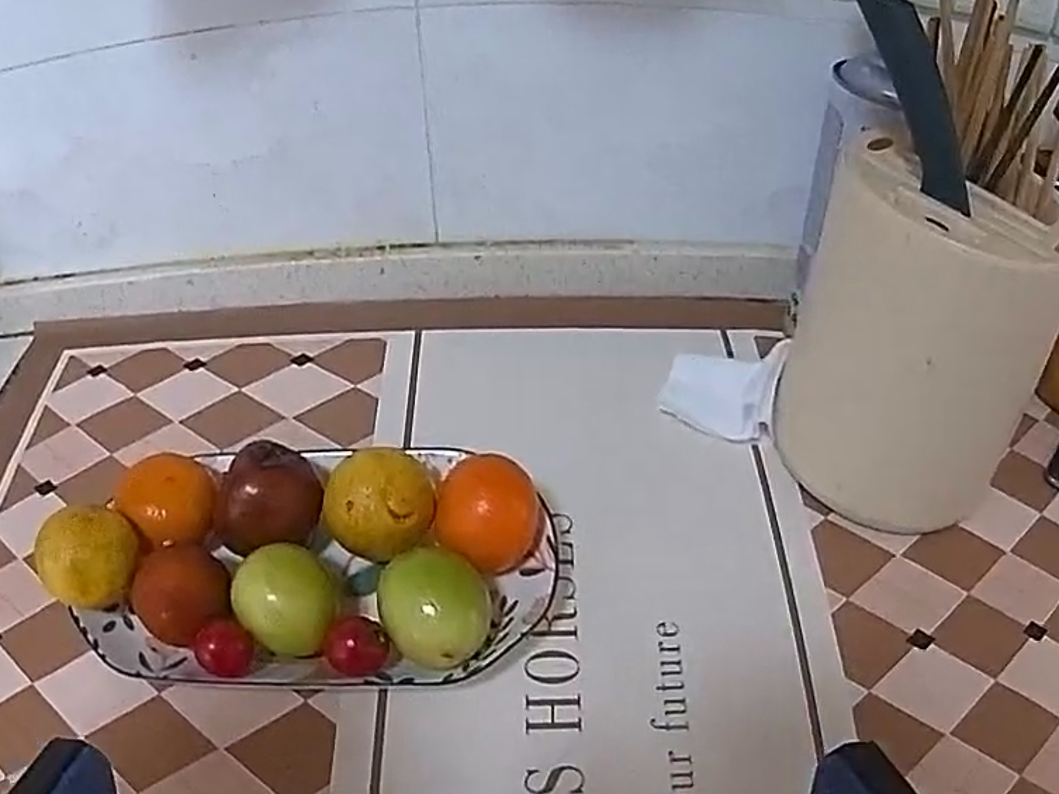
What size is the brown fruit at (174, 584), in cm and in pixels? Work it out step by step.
Actual size ≈ 4.6 cm
Opposite edges: (150, 555), (206, 624)
Apparent size = √((206 - 150)² + (624 - 555)²) = 89 px
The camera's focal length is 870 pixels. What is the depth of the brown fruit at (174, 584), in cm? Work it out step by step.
Depth = focal length × actual size / apparent size = 870 × 4.6 / 89 = 45.0 cm
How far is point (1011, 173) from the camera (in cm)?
37.0
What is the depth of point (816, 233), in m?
0.54
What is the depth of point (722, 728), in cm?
42.0
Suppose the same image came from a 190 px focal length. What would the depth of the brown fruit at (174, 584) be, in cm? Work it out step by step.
Depth = focal length × actual size / apparent size = 190 × 4.6 / 89 = 9.8 cm
